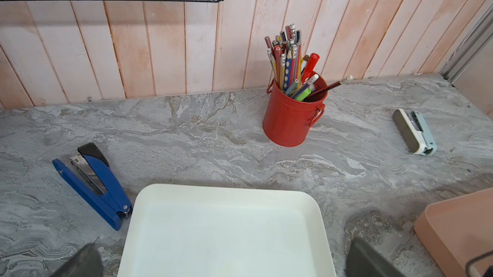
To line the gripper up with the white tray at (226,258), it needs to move 0.4 cm right.
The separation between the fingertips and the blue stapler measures 34.5 cm.
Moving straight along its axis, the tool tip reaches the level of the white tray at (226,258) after 15.6 cm.
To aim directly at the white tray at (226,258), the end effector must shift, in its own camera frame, down.
